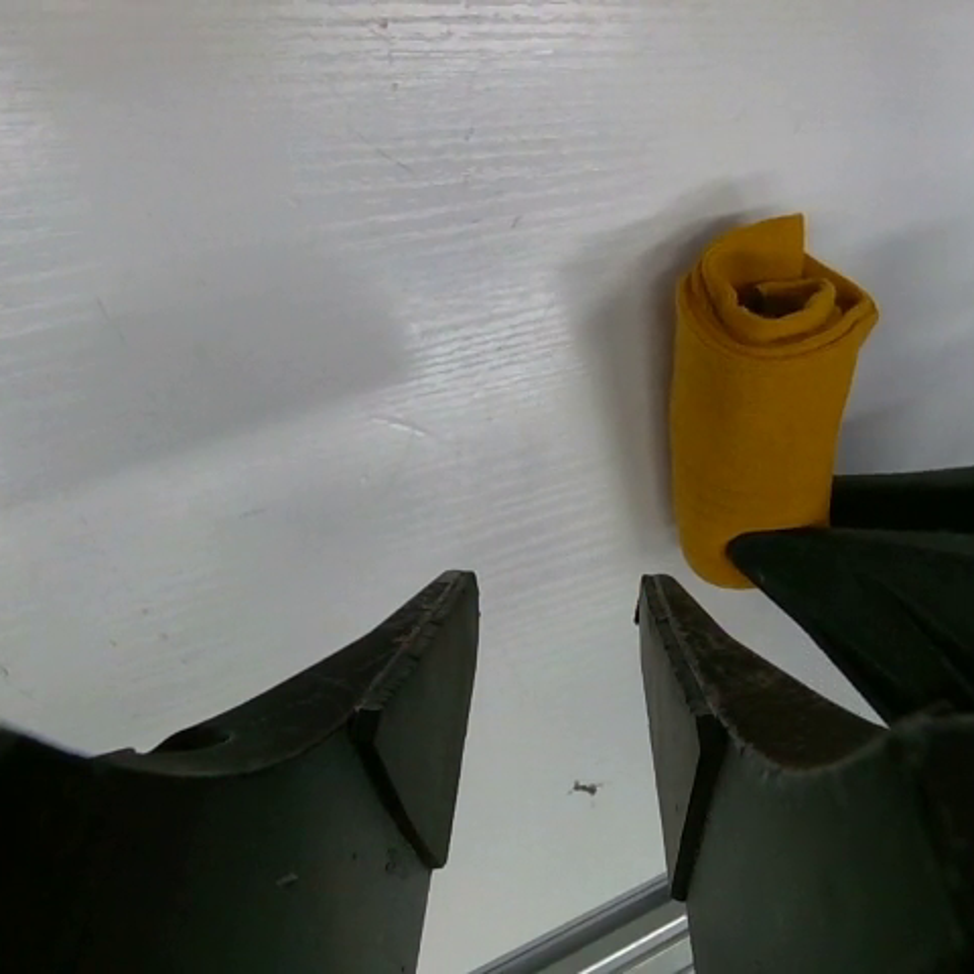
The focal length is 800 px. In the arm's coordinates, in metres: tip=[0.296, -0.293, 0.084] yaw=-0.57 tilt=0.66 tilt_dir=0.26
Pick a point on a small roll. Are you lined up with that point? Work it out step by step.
Small roll: at (774, 329)
Where the gripper would land if lowered straight down: (436, 461)
Gap right in the image ≈ 0.069 m
Gap up in the image ≈ 0.036 m
Image right, in the arm's axes = (cos(yaw), sin(yaw)) = (cos(-0.57), sin(-0.57)) = (0.842, -0.540)
Image up, in the arm's axes = (-sin(yaw), cos(yaw)) = (0.540, 0.842)
Move = gap right · image right + gap up · image up = 0.069 · (0.842, -0.540) + 0.036 · (0.540, 0.842) = (0.078, -0.007) m
Goal = tip + move = (0.296, -0.293) + (0.078, -0.007) = (0.374, -0.300) m
Length of the move = √(0.078² + (-0.007)²) = 0.078 m
Lined up (within 0.02 m)? 0.078 ≥ 0.02, so no
